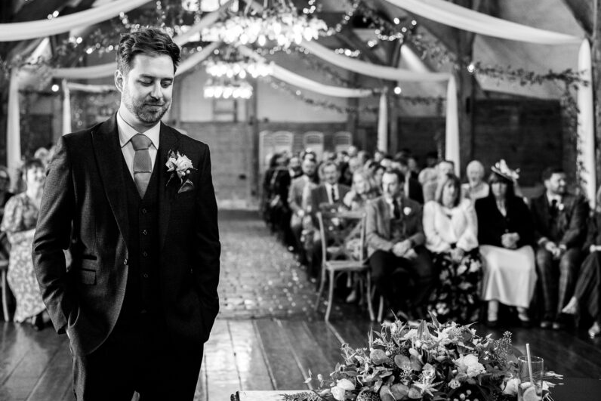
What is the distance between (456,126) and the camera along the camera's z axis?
1014 cm

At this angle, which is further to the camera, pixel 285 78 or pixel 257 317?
pixel 285 78

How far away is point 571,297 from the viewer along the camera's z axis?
21.4 feet

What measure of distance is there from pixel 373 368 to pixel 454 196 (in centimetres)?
422

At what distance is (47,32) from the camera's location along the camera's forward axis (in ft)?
23.7

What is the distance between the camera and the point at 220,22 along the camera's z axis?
9857 mm

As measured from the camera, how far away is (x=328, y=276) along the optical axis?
8.44m

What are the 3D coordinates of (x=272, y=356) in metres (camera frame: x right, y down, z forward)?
(-0.18, 1.00, 5.37)

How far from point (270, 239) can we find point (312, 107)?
7687 mm

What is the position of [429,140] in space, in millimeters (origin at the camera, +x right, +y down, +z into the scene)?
(2684, -1253, 17489)

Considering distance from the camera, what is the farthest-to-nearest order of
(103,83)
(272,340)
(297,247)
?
(103,83)
(297,247)
(272,340)

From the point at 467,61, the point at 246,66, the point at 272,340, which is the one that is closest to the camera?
the point at 272,340

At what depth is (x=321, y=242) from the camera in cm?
823

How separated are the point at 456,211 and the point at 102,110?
12.7 metres

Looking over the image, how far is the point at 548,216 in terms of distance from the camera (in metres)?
7.16

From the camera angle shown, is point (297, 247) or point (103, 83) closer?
point (297, 247)

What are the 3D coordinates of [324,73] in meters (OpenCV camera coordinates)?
(0.53, -2.82, 18.72)

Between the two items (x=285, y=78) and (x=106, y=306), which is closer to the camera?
(x=106, y=306)

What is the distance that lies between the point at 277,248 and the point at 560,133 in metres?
5.49

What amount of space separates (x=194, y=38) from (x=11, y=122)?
5.53 metres

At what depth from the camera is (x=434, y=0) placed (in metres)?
7.12

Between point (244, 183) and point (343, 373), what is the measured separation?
17286 mm

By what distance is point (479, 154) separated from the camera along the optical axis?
45.8ft
